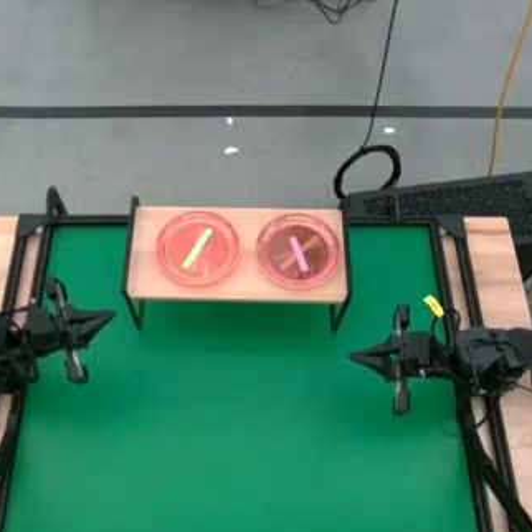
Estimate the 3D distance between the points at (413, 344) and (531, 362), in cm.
19.0
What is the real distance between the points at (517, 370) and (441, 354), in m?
0.12
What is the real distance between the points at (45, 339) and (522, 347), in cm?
74.3
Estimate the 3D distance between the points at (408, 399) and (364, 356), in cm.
9.9
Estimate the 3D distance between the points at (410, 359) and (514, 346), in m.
0.18
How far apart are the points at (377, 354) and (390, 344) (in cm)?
3.4
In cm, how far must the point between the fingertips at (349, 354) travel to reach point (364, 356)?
2.6
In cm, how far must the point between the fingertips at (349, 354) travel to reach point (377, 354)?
4.6
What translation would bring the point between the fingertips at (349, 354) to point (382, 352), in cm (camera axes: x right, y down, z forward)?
5.2, -0.4, -1.4
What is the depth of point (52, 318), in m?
0.85
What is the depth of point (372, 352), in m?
0.87
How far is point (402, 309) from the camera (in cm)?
87.3
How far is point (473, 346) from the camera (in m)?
0.77
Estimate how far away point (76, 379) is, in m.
0.82
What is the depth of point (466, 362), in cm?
77.9
